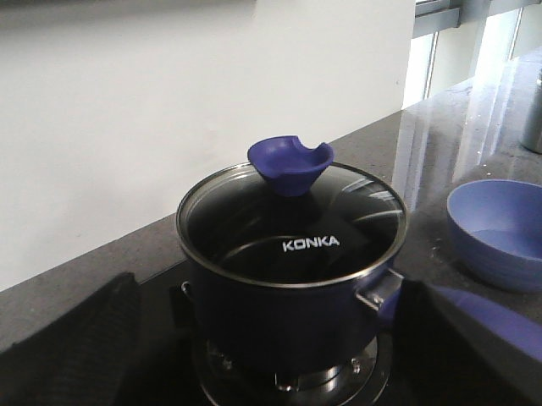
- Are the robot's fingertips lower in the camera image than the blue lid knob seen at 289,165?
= yes
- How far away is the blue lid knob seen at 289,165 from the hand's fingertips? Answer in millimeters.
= 180
